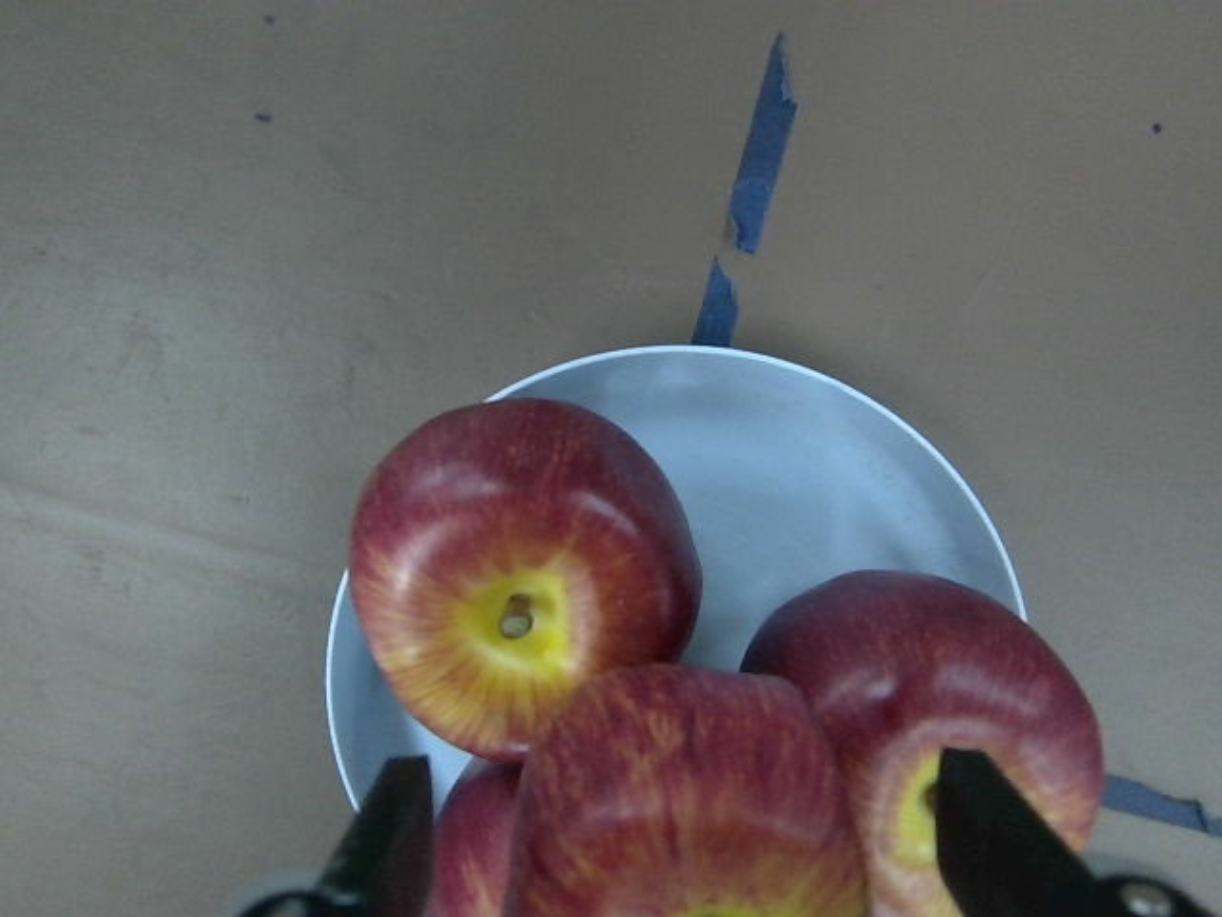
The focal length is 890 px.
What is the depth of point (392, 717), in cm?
24.6
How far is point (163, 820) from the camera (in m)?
0.27
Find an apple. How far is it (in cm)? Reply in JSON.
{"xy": [680, 791], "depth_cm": 12.4}
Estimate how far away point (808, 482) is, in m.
0.23
